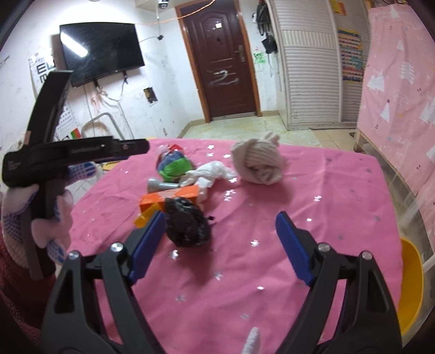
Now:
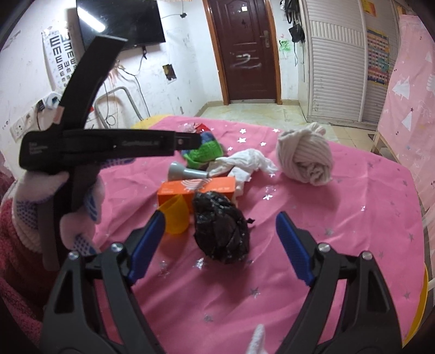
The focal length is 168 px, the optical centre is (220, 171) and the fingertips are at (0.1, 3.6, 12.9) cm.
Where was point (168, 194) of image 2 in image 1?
[147, 203]
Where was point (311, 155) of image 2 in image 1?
[259, 159]
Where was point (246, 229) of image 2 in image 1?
[206, 223]
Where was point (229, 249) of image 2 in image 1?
[187, 236]
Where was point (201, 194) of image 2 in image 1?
[169, 199]
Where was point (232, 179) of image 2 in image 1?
[196, 187]
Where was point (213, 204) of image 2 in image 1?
[177, 204]
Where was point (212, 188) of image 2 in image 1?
[180, 195]
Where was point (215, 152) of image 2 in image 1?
[184, 167]
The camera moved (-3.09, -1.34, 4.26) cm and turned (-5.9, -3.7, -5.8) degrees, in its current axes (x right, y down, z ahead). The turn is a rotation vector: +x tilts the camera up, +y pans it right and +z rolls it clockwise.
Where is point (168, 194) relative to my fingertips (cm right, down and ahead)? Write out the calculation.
In image 1: (147, 203)
Lens distortion: too large to triangulate
Depth: about 18.1 cm
Right of the camera: about -5.8 cm
Down from the camera: about 2.5 cm
Offset = (right, down, depth) - fingertips = (-5.8, 2.5, 18.1) - (0.1, 3.6, 12.9) = (-5.9, -1.1, 5.2) cm
If I closed now, would that point be between the fingertips? no
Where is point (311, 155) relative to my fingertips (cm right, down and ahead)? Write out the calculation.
In image 1: (259, 159)
Lens distortion: too large to triangulate
Depth: about 15.5 cm
Right of the camera: about 9.5 cm
Down from the camera: about -1.6 cm
Offset = (right, down, depth) - fingertips = (9.5, -1.6, 15.5) - (0.1, 3.6, 12.9) = (9.4, -5.2, 2.6) cm
If I closed now, would that point be between the fingertips? no
